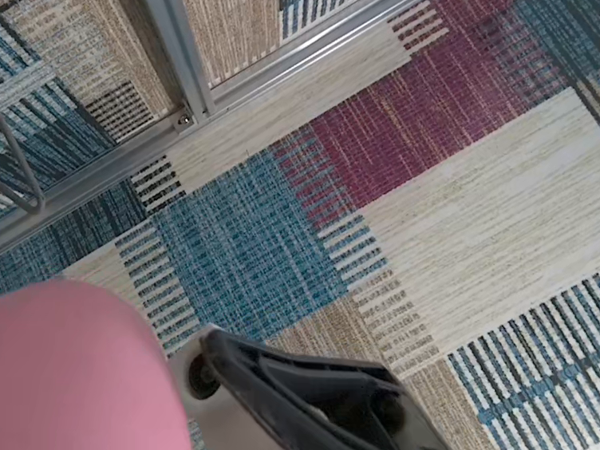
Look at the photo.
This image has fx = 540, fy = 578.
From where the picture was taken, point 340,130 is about 75.6 centimetres away.
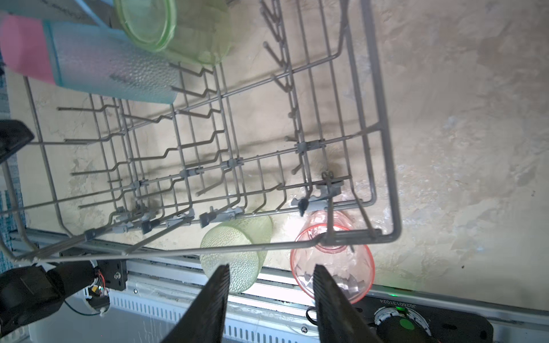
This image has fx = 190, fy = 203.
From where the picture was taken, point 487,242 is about 23.4 centimetres away.
